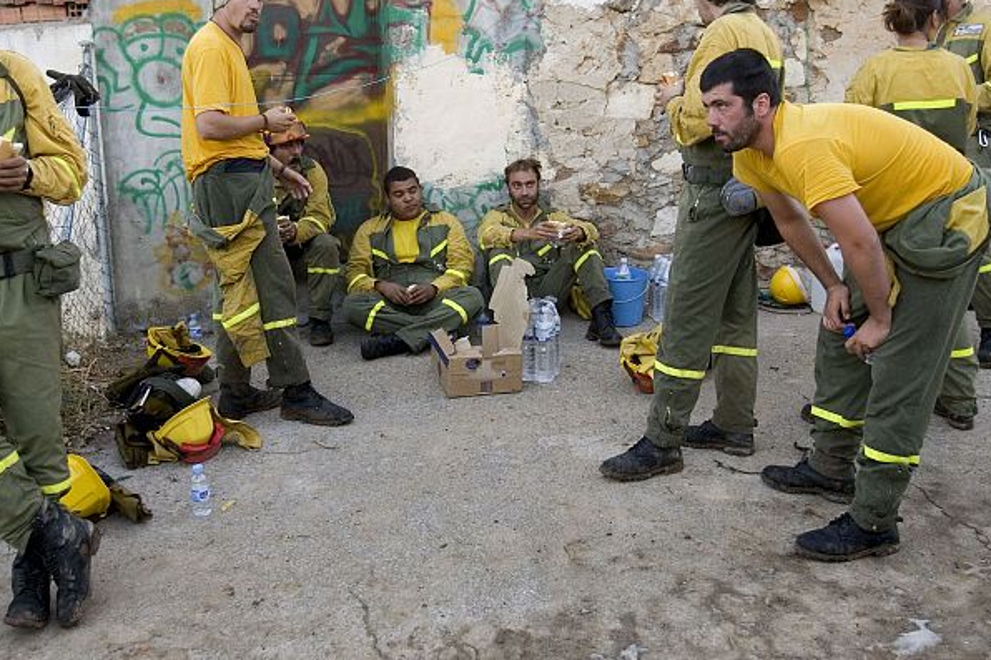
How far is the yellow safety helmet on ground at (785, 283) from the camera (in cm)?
650.0
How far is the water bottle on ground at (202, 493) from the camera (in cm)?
395.5
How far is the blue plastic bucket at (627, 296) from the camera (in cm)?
627.7
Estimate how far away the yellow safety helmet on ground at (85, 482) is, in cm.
377.0
